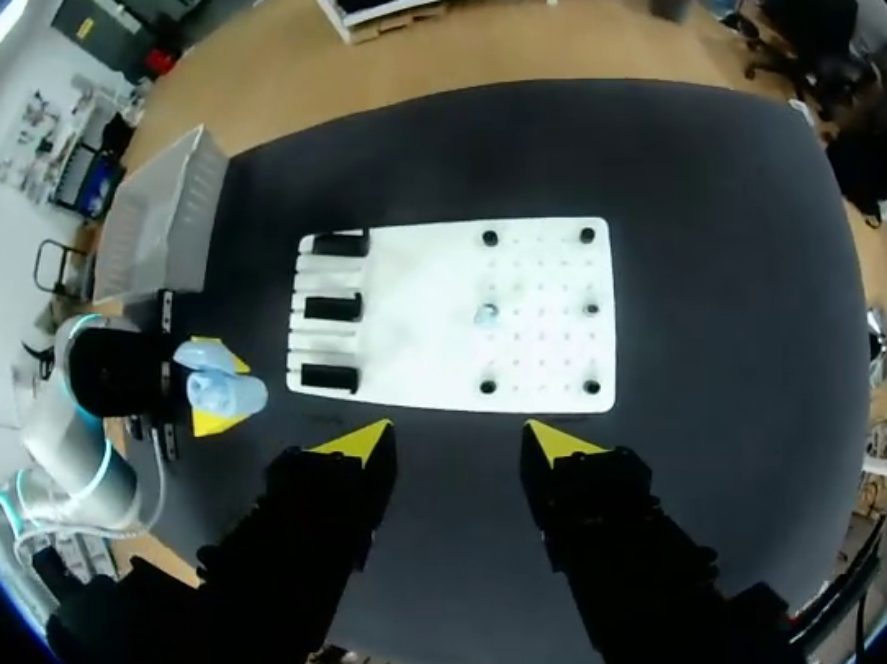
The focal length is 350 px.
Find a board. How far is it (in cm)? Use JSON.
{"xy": [527, 363], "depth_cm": 26.5}
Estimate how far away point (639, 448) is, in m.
0.238
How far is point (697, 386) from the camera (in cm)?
23.7
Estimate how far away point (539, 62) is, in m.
1.172
